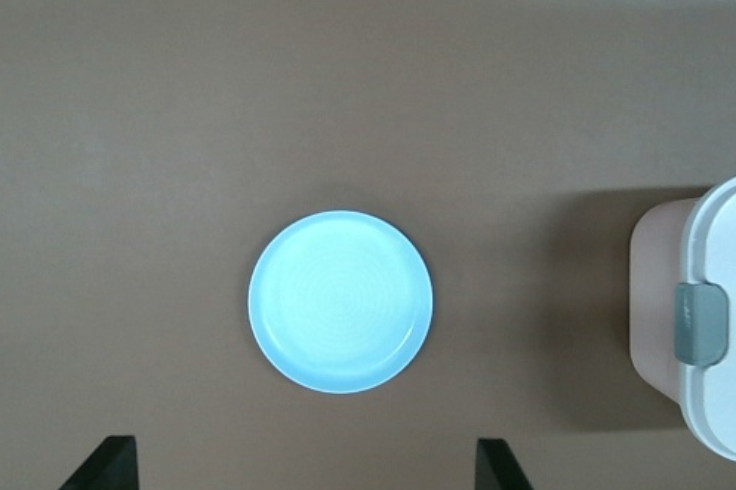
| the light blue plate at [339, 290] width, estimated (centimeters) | 18 |
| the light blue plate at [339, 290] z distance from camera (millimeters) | 590 |
